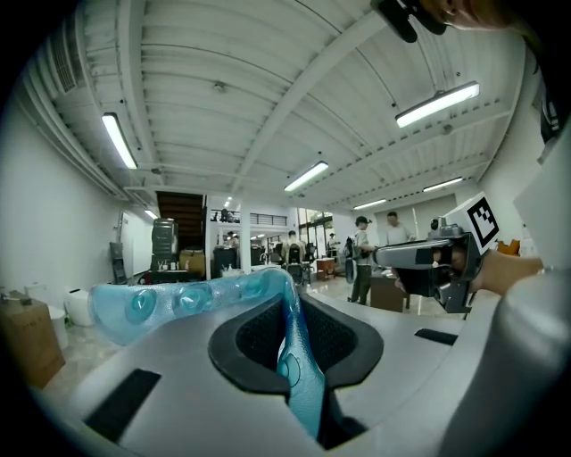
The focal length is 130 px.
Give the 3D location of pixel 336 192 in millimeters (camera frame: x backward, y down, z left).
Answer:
(-4028, -1113, -1532)

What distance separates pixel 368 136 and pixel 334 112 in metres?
0.789

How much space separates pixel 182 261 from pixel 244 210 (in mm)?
1952

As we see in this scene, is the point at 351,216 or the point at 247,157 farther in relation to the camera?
the point at 351,216

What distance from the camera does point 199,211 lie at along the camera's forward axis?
3581mm

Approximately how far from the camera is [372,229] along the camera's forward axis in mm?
5562

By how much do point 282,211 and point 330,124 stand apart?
4.651 meters

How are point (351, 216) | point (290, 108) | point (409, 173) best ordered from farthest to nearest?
point (351, 216)
point (409, 173)
point (290, 108)

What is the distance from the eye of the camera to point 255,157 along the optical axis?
2.034 metres

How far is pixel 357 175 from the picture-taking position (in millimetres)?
2990

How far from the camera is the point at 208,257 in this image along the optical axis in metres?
3.021

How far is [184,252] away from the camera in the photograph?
2.757 meters

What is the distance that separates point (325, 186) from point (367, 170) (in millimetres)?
1076

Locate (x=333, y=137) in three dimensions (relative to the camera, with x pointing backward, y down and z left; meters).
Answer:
(-1.850, -1.446, -0.718)

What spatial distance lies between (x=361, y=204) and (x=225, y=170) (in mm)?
4410

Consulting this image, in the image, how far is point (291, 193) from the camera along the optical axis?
13.048ft

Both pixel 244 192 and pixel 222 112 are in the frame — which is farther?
pixel 244 192

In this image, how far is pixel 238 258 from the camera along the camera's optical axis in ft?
11.570

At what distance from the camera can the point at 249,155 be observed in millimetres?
2074

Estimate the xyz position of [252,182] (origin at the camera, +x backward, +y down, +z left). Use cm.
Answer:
(-320.9, -113.0, 90.0)

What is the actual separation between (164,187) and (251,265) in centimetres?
287.8

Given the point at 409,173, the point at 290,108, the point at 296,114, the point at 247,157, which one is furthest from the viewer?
the point at 409,173
